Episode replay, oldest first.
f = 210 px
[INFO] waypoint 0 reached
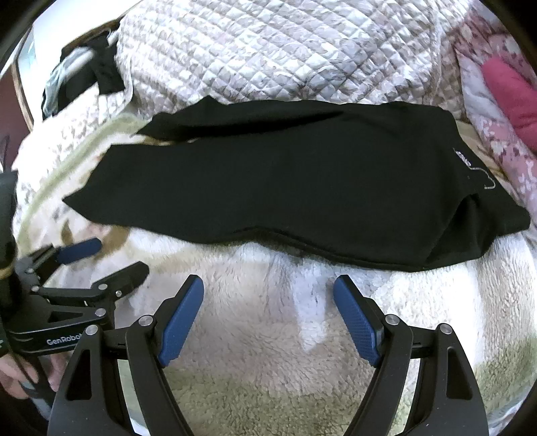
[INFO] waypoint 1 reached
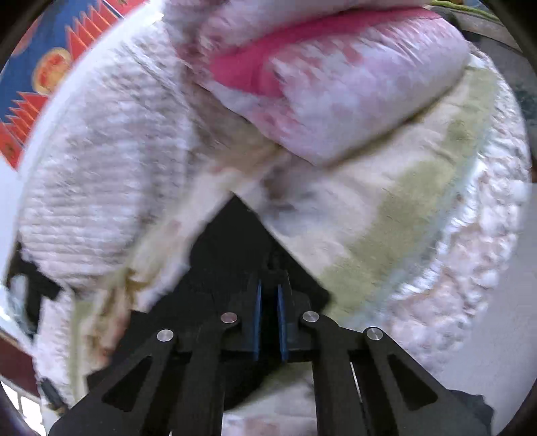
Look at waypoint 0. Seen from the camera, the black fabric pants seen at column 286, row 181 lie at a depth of 0.171m.
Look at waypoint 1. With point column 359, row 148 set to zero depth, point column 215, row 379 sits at -0.178m.
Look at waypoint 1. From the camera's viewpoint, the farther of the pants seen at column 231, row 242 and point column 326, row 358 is the pants seen at column 231, row 242.
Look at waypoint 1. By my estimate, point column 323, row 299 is 0.156m from the camera.
